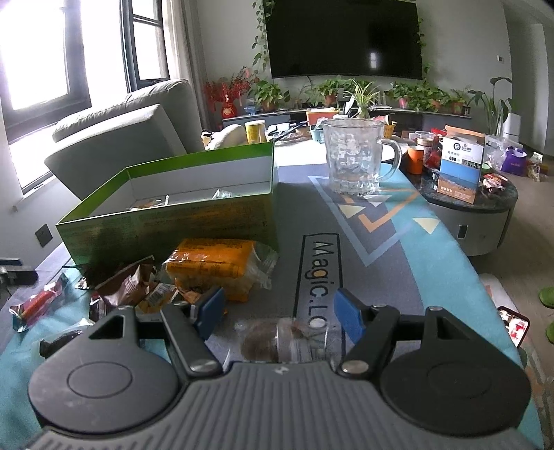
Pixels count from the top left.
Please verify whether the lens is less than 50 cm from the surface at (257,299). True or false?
true
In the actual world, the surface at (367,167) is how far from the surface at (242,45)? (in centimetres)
around 250.5 cm
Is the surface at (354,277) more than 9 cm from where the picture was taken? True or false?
true
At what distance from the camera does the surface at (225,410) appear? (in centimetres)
around 4.1 cm
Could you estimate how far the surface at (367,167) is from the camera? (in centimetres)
around 31.3 cm
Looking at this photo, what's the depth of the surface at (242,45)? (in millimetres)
around 2047 mm
